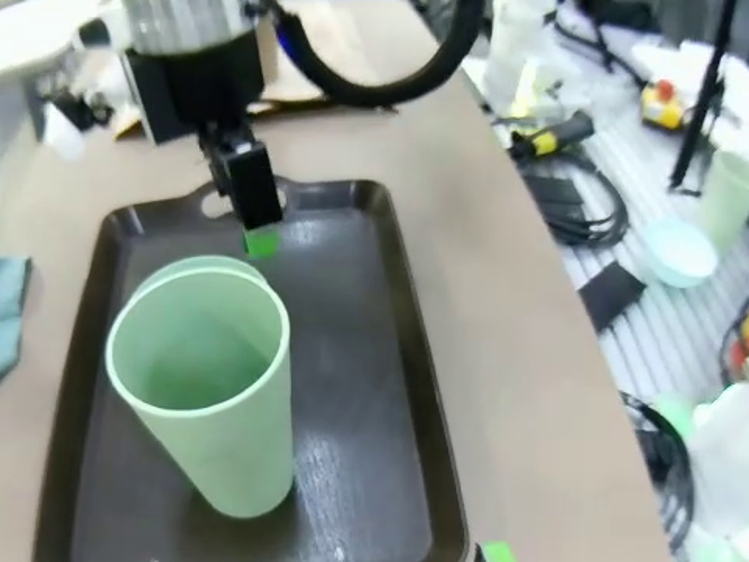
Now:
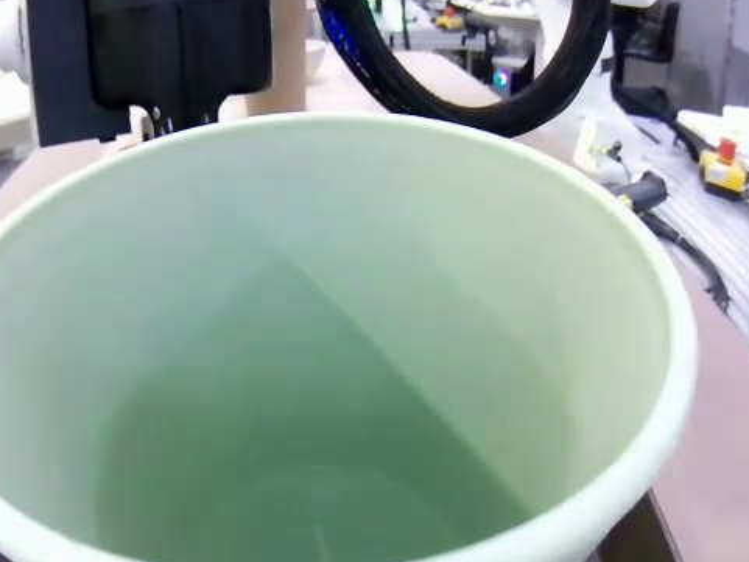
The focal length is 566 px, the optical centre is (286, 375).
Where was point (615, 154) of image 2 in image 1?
[553, 93]
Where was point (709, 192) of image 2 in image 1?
[646, 125]
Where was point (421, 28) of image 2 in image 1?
out of view
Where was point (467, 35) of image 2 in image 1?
out of view
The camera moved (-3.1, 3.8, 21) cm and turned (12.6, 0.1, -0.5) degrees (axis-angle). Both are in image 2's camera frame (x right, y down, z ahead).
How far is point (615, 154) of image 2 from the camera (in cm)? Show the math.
Same point in image 1: (553, 93)
Lens distortion: too large to triangulate
Depth by eye ≈ 73.9 cm
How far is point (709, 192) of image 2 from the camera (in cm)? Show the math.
Same point in image 1: (646, 125)
Lens distortion: too large to triangulate
Depth by eye ≈ 75.6 cm
